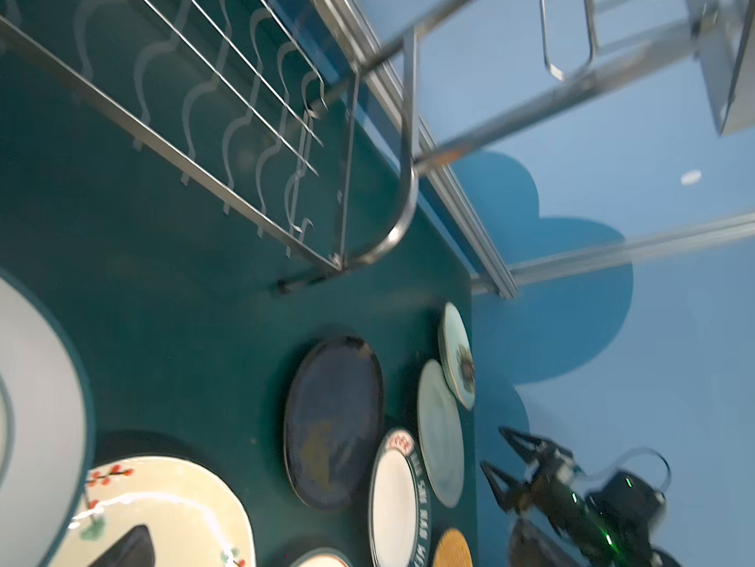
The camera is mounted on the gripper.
Prompt: how much further does the gripper need to advance to be level with the black plate at <335, 390>
A) 11 in
B) 23 in
Response: A)

Prompt: How far does the arm still need to advance before the fingertips are even with the cream floral plate at <168, 500>?
A) 9 in
B) 4 in
Response: B)

Prompt: The black plate at <335, 390>, left of the hand or right of it?
A) left
B) right
Response: B)

Prompt: Lateral shift needed to align the end effector with the cream floral plate at <168, 500>?
A) right by 4 in
B) left by 4 in
Response: B)

